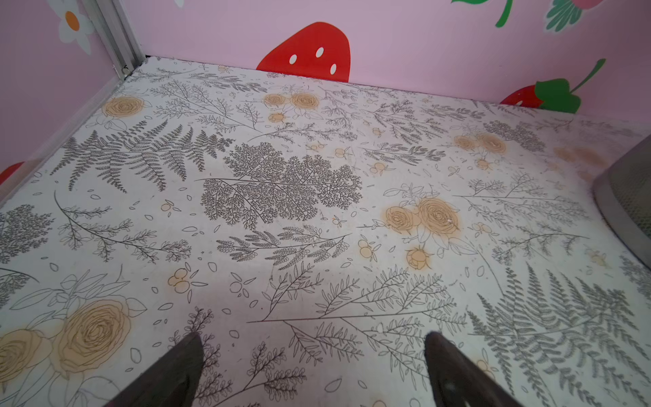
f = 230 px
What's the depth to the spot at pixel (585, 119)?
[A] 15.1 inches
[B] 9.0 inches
[A]
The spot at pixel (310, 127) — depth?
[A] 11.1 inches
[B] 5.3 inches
[A]
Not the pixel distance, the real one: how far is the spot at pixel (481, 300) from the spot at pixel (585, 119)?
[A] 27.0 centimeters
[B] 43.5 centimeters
[B]
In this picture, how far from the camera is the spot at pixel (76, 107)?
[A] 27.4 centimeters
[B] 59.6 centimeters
[A]
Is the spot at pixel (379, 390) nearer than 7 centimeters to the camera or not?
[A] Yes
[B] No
[B]
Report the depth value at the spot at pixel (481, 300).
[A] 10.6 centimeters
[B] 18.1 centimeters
[B]
